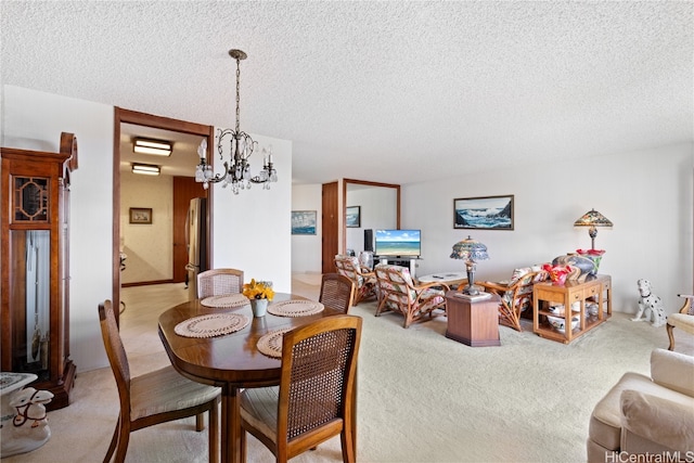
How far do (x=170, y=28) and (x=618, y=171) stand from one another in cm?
571

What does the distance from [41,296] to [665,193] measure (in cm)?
686

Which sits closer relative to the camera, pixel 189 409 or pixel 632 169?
pixel 189 409

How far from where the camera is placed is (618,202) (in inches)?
177

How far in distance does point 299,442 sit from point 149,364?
2.27 metres

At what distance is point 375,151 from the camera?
14.6 ft

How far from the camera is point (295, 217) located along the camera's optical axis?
869 centimetres

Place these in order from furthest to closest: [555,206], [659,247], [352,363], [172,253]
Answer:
[172,253] > [555,206] > [659,247] > [352,363]

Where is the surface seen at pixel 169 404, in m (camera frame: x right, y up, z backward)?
(-0.88, -0.86, -1.50)

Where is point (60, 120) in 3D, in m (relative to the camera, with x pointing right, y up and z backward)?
(-2.47, 0.95, -2.62)

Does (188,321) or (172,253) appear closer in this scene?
(188,321)

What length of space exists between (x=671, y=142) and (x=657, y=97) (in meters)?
2.09

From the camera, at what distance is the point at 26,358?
7.24 feet

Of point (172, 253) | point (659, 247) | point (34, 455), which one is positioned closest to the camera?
point (34, 455)

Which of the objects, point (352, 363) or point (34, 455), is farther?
point (34, 455)

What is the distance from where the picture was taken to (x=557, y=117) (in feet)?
10.0

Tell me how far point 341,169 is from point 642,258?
15.8 feet

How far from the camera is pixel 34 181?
6.91 feet

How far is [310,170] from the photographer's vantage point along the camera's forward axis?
6.04 meters

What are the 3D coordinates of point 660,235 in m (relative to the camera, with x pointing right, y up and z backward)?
(4.28, -0.06, -4.16)

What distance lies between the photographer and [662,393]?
156 cm

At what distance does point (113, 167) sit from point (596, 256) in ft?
19.8

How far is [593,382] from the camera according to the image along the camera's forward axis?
8.26 ft
